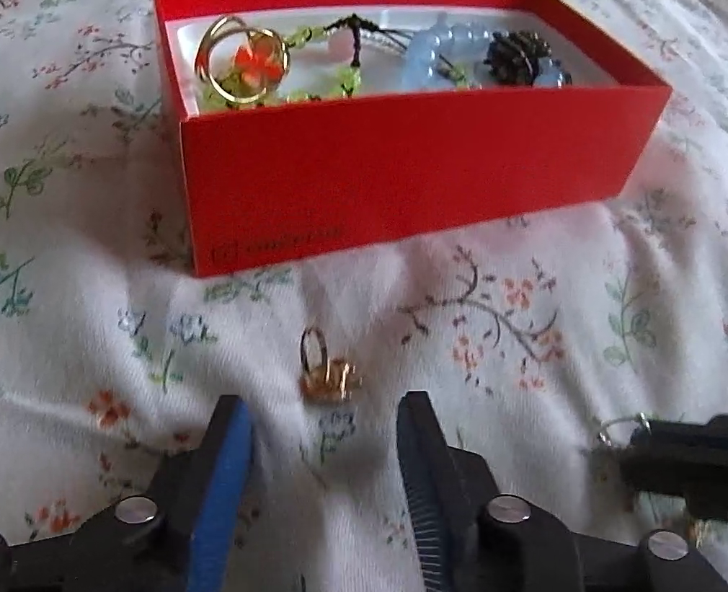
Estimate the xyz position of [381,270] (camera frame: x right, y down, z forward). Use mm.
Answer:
(6, -8, 166)

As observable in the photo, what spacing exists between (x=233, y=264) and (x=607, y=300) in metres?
0.126

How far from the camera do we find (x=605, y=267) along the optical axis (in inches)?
7.14

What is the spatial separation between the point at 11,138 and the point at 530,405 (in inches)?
8.35

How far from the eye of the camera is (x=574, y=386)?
15.2 cm

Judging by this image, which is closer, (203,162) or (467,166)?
(203,162)

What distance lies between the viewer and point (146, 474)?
0.370ft

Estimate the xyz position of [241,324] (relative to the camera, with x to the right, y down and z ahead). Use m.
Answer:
(-0.034, 0.008, 0.145)

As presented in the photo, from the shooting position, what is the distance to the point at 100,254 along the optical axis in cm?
14.5

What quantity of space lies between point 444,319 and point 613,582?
0.097 meters

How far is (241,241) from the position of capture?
14.9 centimetres

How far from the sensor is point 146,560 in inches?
2.73

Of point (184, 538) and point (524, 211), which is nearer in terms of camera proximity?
point (184, 538)

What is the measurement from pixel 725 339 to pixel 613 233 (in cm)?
6.2

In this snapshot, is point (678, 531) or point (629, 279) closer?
point (678, 531)

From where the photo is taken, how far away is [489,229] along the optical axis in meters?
0.183

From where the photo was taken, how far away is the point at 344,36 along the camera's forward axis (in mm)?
175
